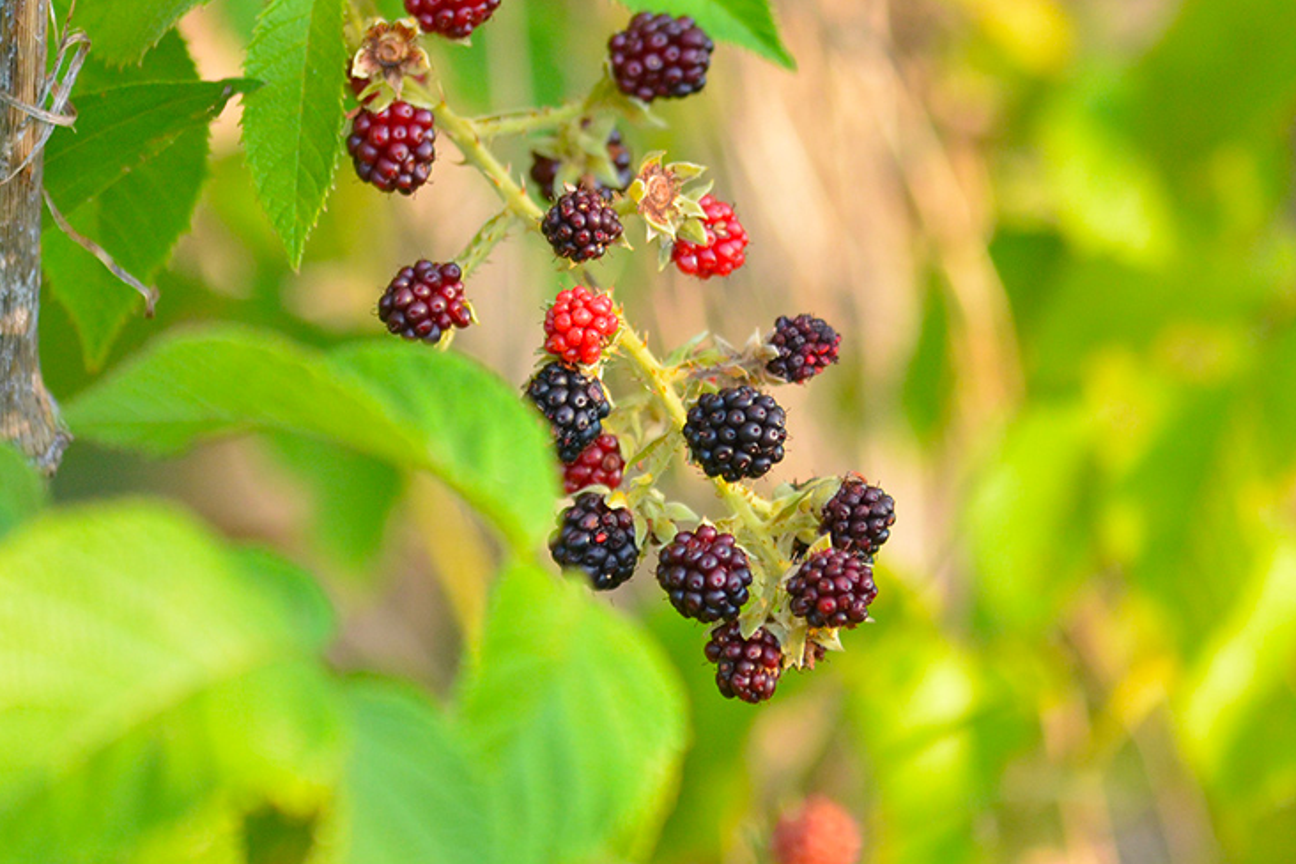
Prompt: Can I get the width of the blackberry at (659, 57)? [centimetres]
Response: 1.3 centimetres

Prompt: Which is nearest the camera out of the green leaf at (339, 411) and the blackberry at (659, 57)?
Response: The green leaf

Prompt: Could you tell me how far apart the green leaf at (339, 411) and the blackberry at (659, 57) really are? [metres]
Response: 0.099 metres

